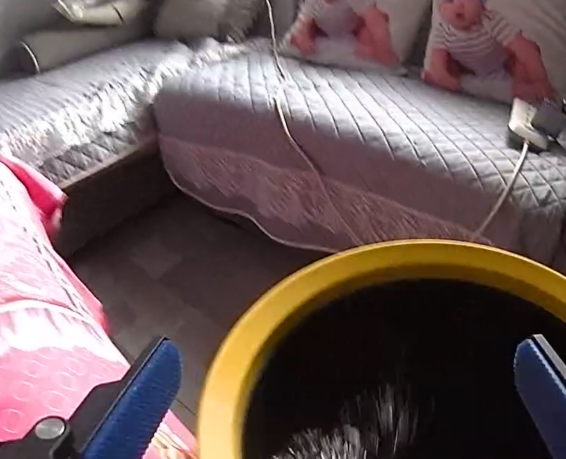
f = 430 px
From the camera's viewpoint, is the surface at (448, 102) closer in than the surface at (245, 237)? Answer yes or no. yes
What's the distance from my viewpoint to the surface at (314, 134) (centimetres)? 75.2 centimeters
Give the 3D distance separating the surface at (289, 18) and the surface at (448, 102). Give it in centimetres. 74.6 centimeters
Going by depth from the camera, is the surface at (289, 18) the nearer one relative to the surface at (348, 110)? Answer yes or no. no
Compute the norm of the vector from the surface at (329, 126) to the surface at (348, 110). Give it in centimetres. 7.5 centimeters
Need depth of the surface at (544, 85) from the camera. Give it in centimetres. 80.0 centimeters
